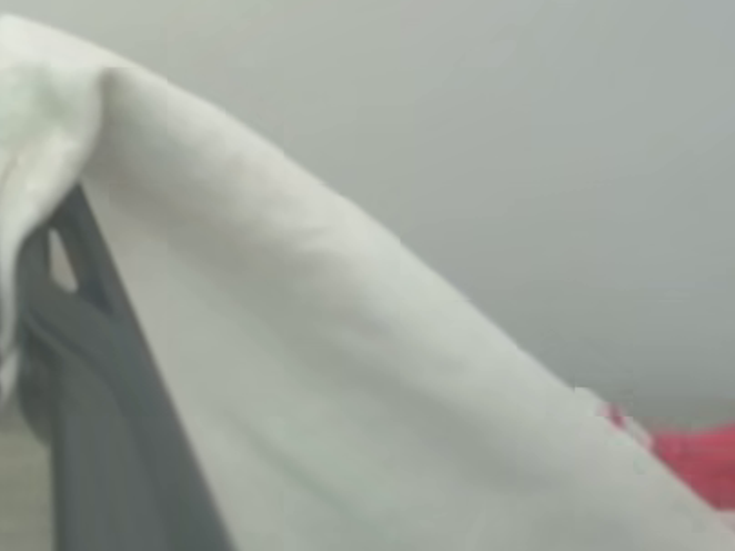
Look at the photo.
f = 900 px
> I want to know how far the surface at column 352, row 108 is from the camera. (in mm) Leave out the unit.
640
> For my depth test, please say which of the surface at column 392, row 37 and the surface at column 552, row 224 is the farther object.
surface at column 552, row 224
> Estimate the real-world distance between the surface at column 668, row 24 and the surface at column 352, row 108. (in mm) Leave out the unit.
227
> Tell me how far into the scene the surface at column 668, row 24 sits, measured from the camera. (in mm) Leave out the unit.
698
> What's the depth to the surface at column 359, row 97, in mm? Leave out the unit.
638
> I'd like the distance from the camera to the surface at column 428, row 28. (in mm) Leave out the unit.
630
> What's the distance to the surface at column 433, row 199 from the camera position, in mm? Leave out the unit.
704
